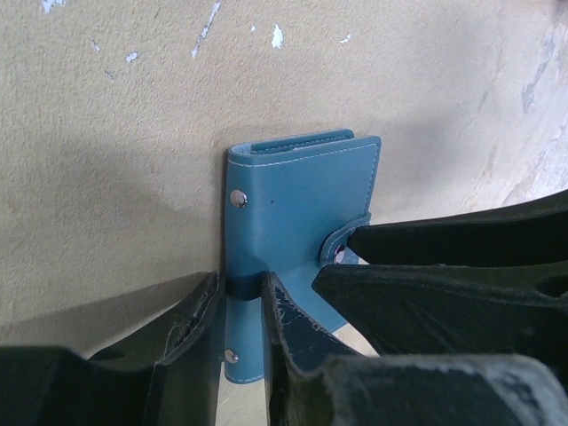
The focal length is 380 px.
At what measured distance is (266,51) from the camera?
0.437 ft

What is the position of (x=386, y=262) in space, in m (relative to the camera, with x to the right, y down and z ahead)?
(0.047, 0.023, 0.179)

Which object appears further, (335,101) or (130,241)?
(335,101)

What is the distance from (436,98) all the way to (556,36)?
0.173 metres

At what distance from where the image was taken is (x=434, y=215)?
274 mm

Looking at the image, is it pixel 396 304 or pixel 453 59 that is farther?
pixel 453 59

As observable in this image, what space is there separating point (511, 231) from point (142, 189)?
0.136m

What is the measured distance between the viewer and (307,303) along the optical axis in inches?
7.23

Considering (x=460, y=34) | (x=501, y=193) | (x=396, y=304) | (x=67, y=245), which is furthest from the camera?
(x=501, y=193)

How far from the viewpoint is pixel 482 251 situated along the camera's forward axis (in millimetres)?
157

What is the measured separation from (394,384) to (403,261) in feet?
0.492

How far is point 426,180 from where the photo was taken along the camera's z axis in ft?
0.812

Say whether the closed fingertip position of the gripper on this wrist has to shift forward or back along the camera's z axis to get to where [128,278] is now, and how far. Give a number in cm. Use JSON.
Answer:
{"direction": "back", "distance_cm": 2.1}

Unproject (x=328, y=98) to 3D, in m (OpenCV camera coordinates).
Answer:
(0.019, -0.048, 0.162)

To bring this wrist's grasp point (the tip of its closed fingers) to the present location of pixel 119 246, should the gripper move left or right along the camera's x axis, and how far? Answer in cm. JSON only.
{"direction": "left", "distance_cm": 3.7}

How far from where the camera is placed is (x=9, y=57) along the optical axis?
8.5 centimetres

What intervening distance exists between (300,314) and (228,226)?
0.055m

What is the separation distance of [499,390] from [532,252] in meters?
0.140

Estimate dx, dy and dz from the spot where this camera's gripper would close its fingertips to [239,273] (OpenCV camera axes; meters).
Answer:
(-0.002, -0.003, 0.001)

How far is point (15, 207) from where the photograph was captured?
0.096 m

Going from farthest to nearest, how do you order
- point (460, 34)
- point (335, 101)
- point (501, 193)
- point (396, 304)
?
point (501, 193), point (460, 34), point (335, 101), point (396, 304)

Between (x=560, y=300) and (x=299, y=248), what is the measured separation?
0.090 metres

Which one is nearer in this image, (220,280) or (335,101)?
(220,280)

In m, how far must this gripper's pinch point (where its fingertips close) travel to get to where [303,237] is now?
0.032

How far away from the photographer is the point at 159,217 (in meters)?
0.127

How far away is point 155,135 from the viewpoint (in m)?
0.116

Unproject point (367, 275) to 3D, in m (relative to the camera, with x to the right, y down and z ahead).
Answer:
(0.030, 0.023, 0.140)
